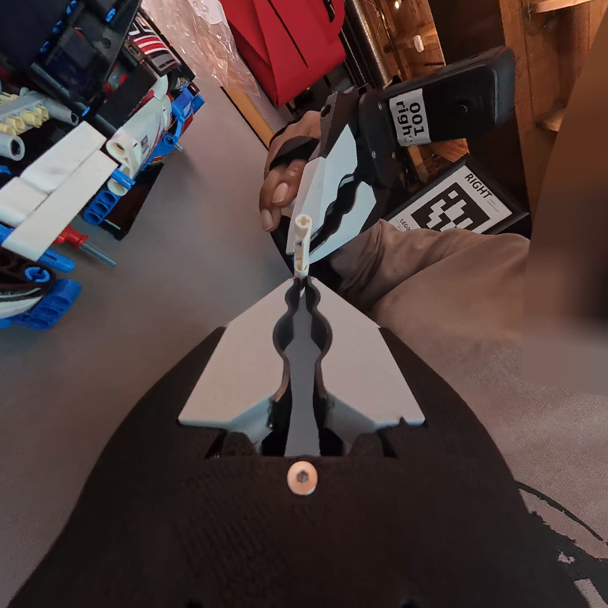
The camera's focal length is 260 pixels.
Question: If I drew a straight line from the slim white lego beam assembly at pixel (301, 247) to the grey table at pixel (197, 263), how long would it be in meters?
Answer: 0.107

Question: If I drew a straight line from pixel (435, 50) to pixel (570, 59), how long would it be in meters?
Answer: 2.076

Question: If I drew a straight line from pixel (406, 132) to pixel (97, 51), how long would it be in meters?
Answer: 0.209

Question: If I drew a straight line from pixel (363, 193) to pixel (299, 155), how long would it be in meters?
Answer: 0.055

